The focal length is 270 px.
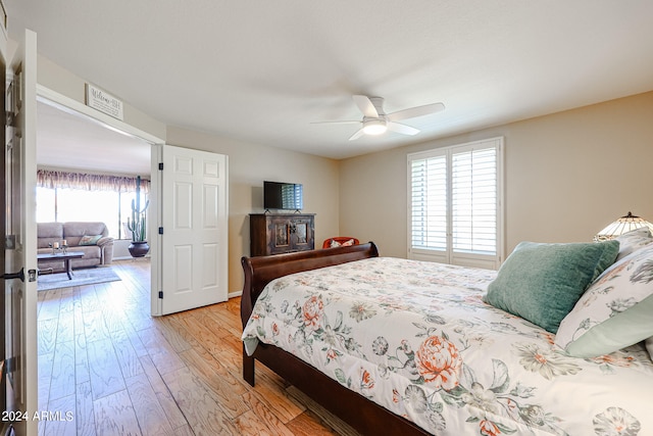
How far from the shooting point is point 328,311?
152 cm

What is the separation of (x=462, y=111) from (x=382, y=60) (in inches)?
59.4

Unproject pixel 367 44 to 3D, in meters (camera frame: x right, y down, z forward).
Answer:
(0.29, -1.21, 1.88)

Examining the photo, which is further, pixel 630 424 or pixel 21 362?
pixel 21 362

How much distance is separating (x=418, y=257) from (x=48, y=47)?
460 centimetres

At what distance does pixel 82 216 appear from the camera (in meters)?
7.14

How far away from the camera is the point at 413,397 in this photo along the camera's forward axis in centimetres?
112

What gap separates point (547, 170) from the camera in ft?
10.5

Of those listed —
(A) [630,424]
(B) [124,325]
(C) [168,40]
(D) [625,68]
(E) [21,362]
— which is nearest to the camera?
(A) [630,424]

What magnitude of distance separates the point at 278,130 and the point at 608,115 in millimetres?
3741

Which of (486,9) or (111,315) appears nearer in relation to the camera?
(486,9)

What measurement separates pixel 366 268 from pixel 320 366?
1086 mm

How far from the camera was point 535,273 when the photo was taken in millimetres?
1225

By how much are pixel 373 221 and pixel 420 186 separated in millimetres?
1092

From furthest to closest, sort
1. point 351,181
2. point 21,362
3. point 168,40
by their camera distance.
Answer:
point 351,181 → point 168,40 → point 21,362

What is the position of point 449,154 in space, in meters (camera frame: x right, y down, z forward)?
(1.81, -0.93, 3.95)

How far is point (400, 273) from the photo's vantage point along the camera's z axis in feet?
7.45

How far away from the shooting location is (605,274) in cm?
104

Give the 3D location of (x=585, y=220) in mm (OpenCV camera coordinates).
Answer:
(2851, 22, 2965)

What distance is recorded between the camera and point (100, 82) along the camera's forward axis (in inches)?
95.3

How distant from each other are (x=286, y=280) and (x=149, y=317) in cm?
255

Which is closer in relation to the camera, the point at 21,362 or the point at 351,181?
the point at 21,362

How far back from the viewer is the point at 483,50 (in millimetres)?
1955
